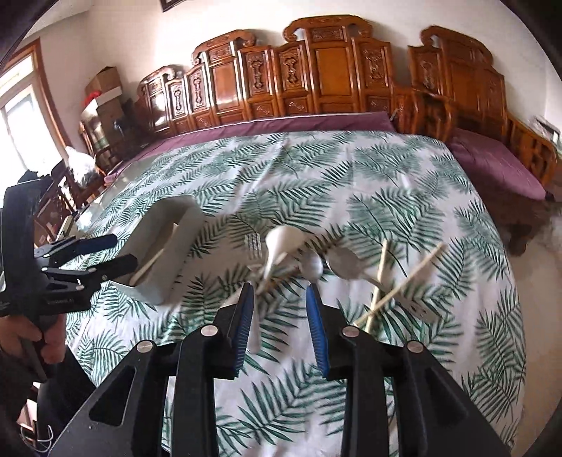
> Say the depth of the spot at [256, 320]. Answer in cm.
~24.9 cm
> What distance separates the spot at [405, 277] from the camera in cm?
~24.6 cm
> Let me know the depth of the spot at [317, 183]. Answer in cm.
~41.8 cm
